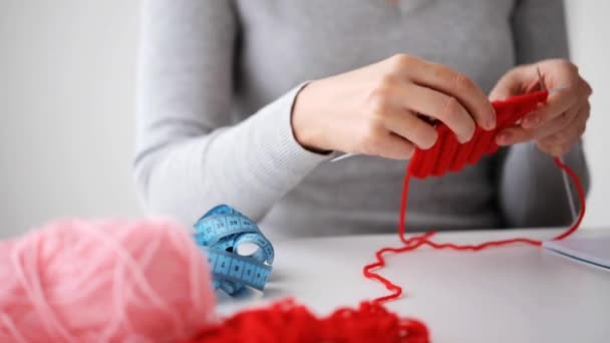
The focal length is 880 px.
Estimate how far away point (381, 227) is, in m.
0.815
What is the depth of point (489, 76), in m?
0.827
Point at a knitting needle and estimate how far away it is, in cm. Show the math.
Location: (562, 159)
Opposite edges: (538, 67), (574, 220)
Size in pixels = √((574 - 538)² + (220 - 67)²) = 157 px
True size ≈ 13.6 cm
Distance from the camera = focal length × true size / size in pixels = 880 × 13.6 / 157 = 76.2 cm
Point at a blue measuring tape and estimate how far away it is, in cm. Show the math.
Location: (226, 246)
Opposite edges: (209, 211), (260, 290)
Size in pixels = √((260 - 209)² + (290 - 211)²) = 94 px
True size ≈ 6.2 cm
Distance from the camera = focal length × true size / size in pixels = 880 × 6.2 / 94 = 58.0 cm
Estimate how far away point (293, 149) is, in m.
0.642
